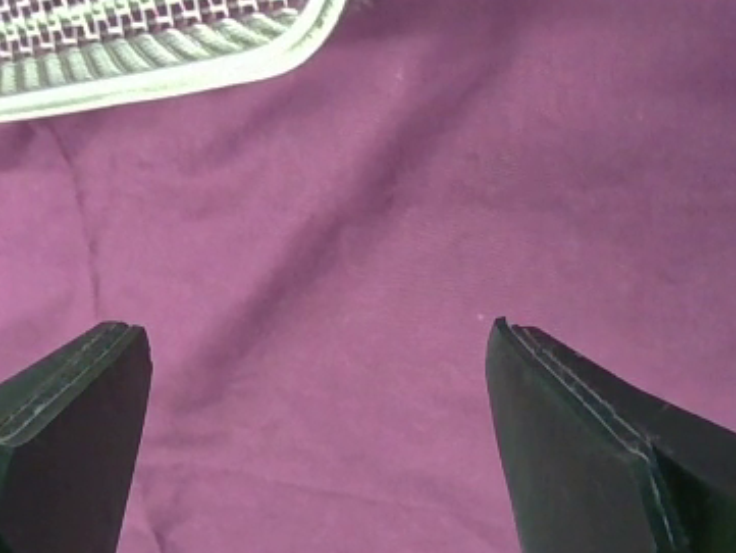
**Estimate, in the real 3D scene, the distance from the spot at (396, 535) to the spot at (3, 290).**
Around 189 millimeters.

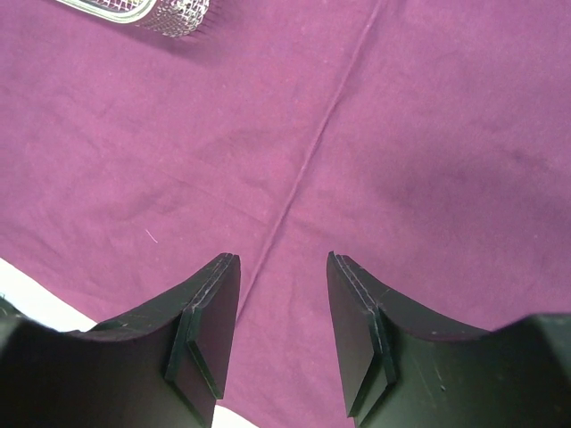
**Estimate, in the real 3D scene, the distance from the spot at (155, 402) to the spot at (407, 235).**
Around 210 millimeters.

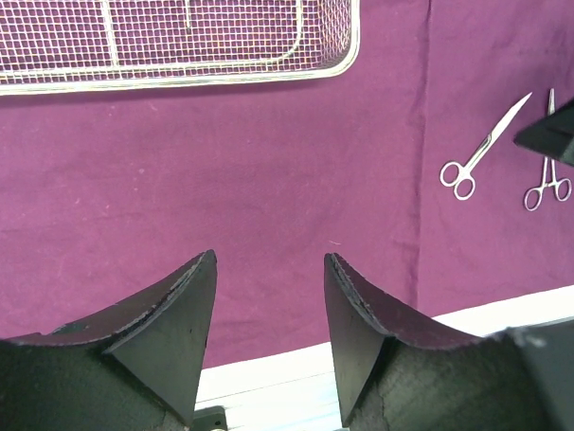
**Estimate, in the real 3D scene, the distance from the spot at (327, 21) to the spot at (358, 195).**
Around 165 millimeters.

